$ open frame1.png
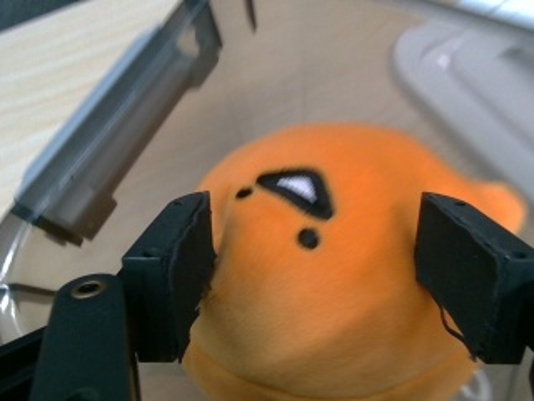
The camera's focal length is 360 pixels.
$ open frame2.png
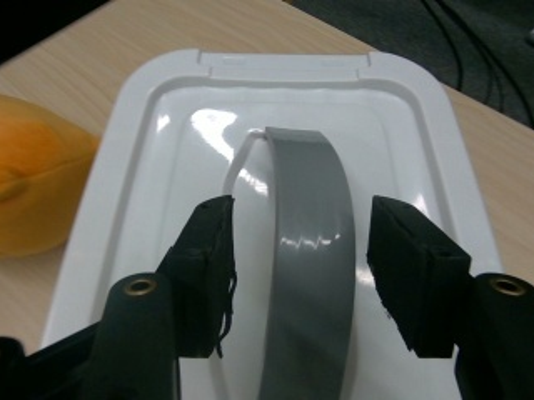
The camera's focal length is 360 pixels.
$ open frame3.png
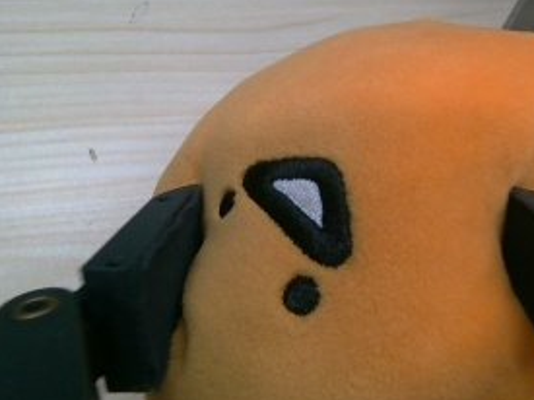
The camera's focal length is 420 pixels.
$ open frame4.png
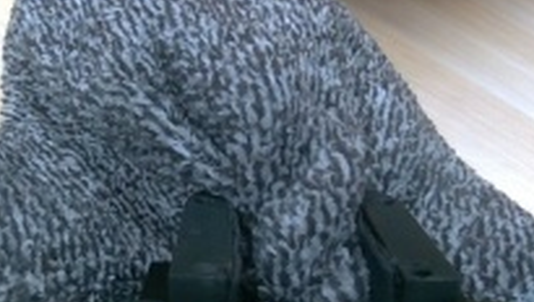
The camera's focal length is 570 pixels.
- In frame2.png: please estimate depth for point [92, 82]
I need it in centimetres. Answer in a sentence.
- I'd estimate 36.9 cm.
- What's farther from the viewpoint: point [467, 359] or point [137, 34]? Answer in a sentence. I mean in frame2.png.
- Point [137, 34], it's more distant.
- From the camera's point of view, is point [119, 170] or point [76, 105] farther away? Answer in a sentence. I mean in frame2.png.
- My answer is point [76, 105].
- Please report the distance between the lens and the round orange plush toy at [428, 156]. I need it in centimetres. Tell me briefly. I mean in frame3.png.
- Estimated at 8.2 cm.
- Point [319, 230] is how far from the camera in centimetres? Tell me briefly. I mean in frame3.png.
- 8.1 cm or so.
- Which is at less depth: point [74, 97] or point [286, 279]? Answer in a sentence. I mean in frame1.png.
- Point [286, 279] is in front.
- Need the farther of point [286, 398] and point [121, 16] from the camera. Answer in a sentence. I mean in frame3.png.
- Point [121, 16] is farther.
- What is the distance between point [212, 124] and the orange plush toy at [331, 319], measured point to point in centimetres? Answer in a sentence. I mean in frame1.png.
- My estimate is 20.4 cm.
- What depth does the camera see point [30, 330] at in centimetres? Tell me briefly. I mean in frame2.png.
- Maybe 25.7 cm.
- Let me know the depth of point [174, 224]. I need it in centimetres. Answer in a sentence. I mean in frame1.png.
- The depth is 8.0 cm.
